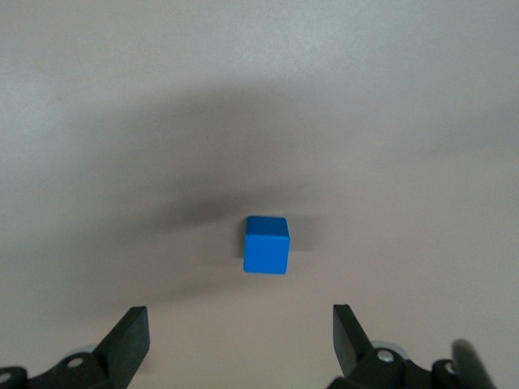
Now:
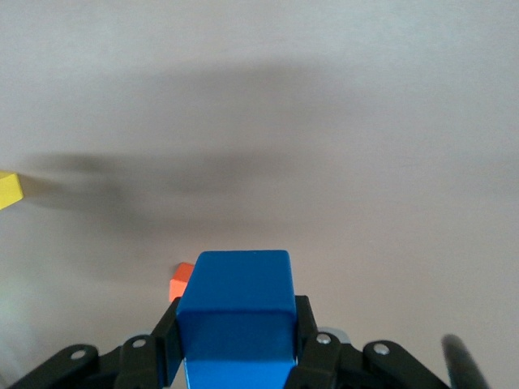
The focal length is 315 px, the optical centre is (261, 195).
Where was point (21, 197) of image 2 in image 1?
out of view
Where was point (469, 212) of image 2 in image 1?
[385, 222]
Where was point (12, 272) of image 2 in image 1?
out of view
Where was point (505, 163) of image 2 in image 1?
[404, 161]
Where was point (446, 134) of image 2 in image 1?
[333, 143]
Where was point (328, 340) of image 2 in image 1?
on the gripper
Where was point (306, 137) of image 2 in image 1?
[181, 179]
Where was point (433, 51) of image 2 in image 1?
[289, 57]
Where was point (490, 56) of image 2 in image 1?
[350, 52]
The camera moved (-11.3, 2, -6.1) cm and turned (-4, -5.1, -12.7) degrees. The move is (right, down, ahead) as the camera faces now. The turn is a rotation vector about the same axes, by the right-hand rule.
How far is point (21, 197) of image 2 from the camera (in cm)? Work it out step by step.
Same point in image 1: out of view, so can't triangulate
Depth ≈ 55.6 cm
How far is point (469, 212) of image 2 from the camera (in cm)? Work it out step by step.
Same point in image 1: (385, 222)
Lens distortion: small
Corrected for the turn = (385, 222) rotated by (4, 5.1, 12.7) degrees = (410, 231)
Shift in x = 410 - 469 = -59 px
Pixels from centre = 410 - 261 = 149 px
Depth = (focal length · move right - pixels from centre · move ahead) / shift = (315 · (-11.3) - 149 · (-6.1)) / (-59) = (-3559.5 - (-908.9)) / (-59) = -2650.6 / (-59) = 44.9 cm
